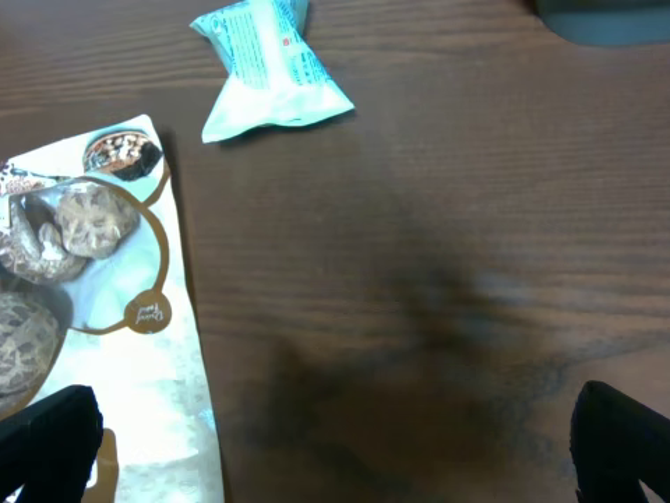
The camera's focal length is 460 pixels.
> With y measured upward from the image's bottom edge, is the y of the mushroom snack pack seen at (x=35, y=236) greater than the y of the teal snack pack seen at (x=279, y=91)? Return JSON.
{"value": "no"}
> Sweeping your gaze up the frame from its lower edge, which would you notice first, the mushroom snack pack seen at (x=35, y=236) or the teal snack pack seen at (x=279, y=91)? Return JSON.
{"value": "the mushroom snack pack"}
> From the camera's view, is it untrue that the mushroom snack pack seen at (x=35, y=236) is not to the left of the teal snack pack seen at (x=279, y=91)? Return JSON.
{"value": "yes"}
> If the photo were cut along a vertical line running between the mushroom snack pack seen at (x=35, y=236) and the teal snack pack seen at (x=279, y=91), which piece would hold the mushroom snack pack seen at (x=35, y=236), the right or left one? Return JSON.
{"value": "left"}
